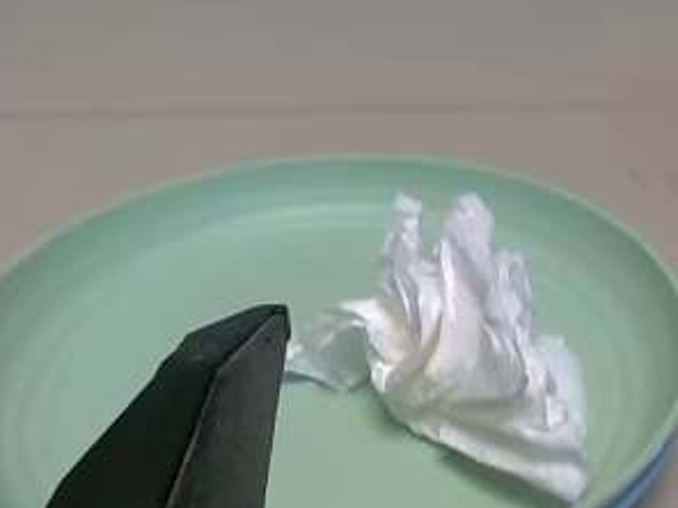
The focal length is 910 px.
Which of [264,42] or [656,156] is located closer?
[656,156]

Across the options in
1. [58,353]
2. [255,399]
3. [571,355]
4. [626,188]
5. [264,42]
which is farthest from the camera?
[264,42]

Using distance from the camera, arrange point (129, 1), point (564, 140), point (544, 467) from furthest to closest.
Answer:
point (129, 1)
point (564, 140)
point (544, 467)

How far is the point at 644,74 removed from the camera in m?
0.473

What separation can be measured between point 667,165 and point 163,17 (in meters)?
0.362

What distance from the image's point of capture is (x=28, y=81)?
508mm

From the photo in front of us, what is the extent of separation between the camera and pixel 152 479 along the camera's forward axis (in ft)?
0.278

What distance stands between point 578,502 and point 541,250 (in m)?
0.101

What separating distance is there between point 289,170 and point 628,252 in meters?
0.125

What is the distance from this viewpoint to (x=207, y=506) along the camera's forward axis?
91mm

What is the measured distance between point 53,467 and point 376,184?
0.145 m

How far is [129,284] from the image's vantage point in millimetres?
290

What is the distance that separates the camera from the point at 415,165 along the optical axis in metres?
0.314

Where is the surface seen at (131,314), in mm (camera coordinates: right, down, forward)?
(-61, 18, 279)

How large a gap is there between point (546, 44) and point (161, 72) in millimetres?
222

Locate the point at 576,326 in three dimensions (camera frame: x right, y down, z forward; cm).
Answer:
(6.7, 2.0, 24.7)

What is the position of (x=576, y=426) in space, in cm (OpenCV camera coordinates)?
(5.2, 3.8, 19.4)

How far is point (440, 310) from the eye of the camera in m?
0.206

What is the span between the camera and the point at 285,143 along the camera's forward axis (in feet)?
1.370

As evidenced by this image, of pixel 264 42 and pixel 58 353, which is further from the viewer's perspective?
pixel 264 42

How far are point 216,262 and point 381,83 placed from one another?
0.210m

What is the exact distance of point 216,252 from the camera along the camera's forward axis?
1.001ft

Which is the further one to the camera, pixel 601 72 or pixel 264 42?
pixel 264 42
